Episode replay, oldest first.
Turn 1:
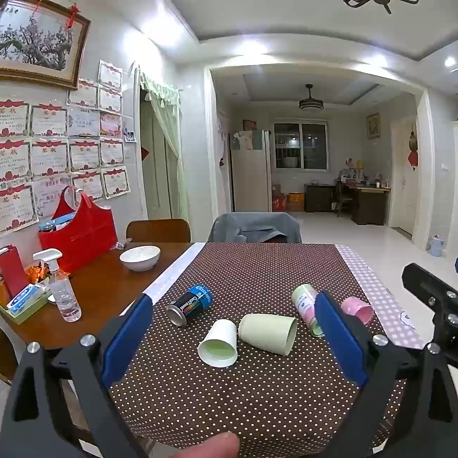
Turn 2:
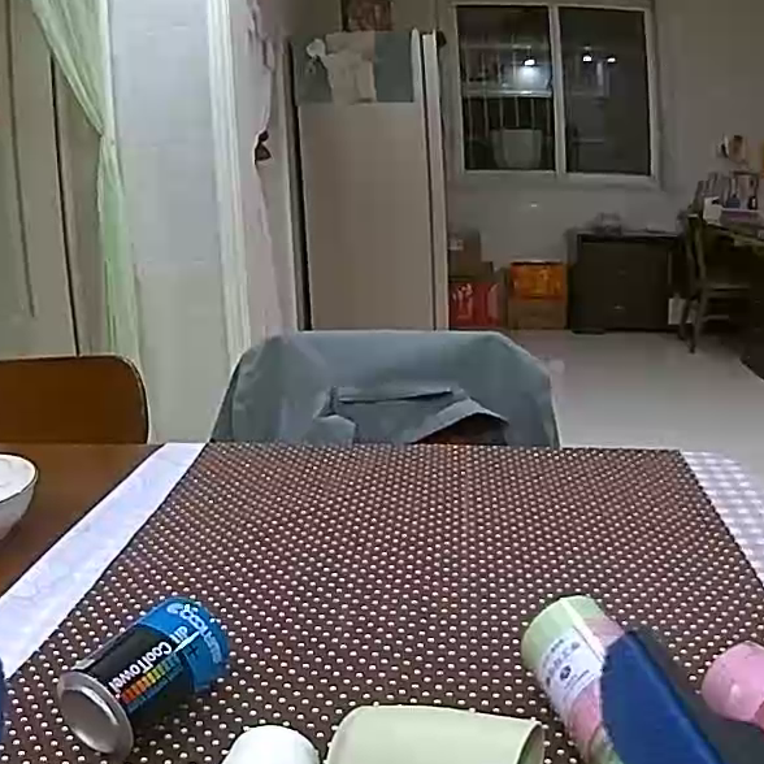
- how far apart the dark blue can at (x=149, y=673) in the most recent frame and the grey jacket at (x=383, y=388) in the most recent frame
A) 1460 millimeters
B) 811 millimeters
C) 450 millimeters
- B
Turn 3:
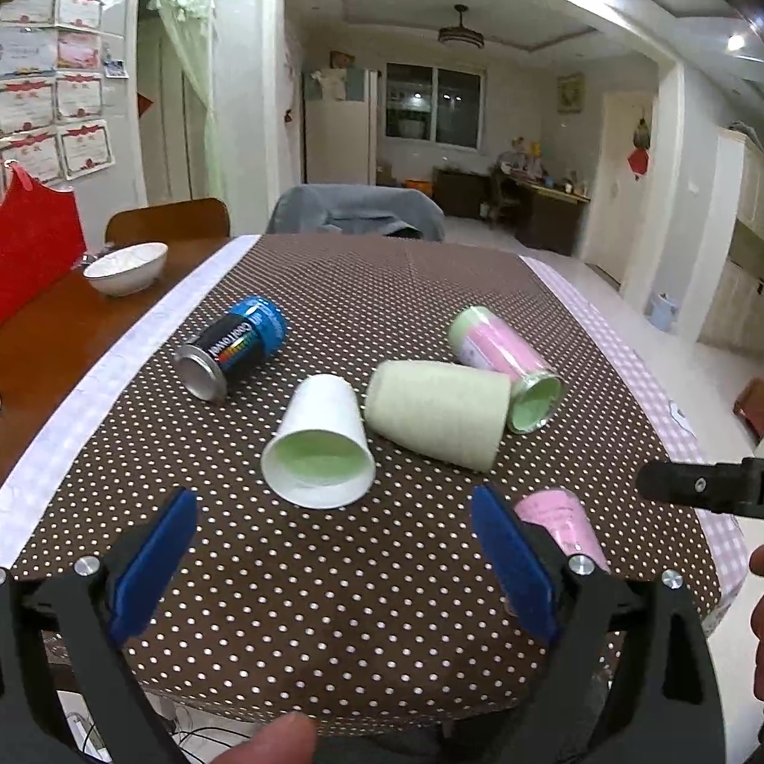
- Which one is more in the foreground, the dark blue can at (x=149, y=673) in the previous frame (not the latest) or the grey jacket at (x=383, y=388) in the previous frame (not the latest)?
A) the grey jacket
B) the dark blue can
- B
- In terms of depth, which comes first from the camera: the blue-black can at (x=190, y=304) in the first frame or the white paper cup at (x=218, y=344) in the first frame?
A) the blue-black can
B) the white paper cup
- B
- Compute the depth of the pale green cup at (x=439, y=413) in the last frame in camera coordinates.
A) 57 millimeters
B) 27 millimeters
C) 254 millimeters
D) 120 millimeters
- C
